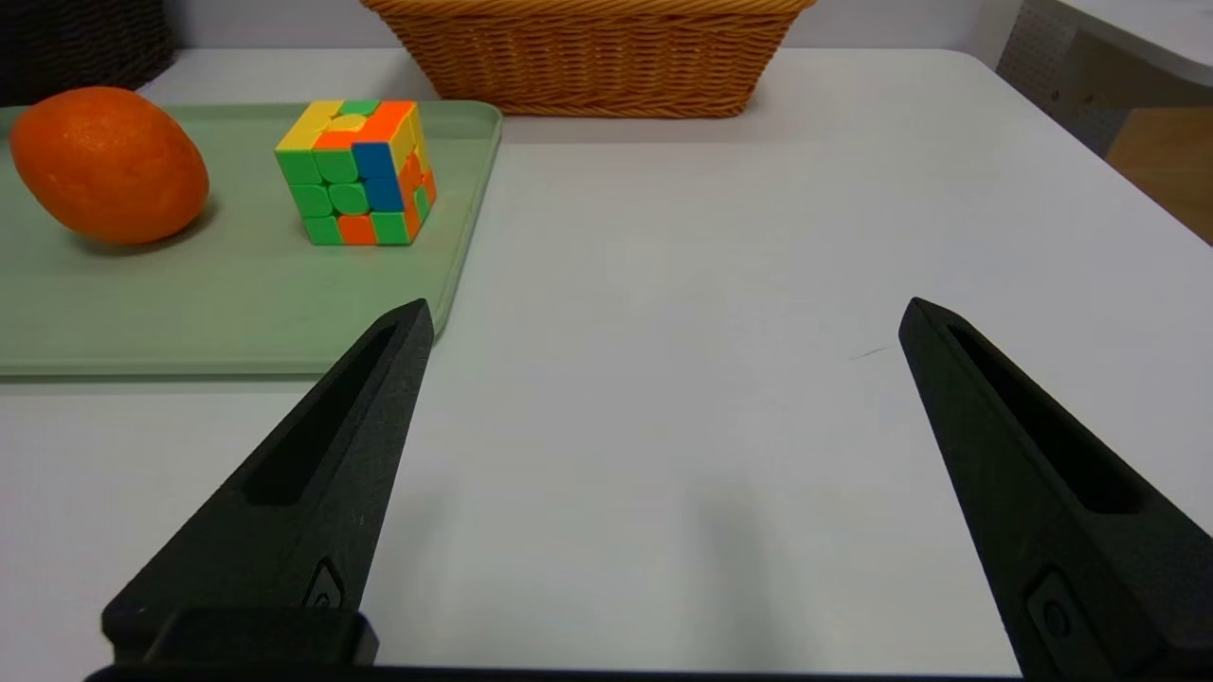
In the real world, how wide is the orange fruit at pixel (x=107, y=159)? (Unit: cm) It's about 7.1 cm across.
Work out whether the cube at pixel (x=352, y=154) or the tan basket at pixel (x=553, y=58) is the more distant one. The tan basket, I'd say.
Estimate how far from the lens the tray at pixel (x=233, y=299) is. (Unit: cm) Close to 29.4 cm.
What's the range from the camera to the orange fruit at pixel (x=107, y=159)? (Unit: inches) Somewhere near 11.3 in.
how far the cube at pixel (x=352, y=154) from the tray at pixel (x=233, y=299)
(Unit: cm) Close to 9.0 cm.
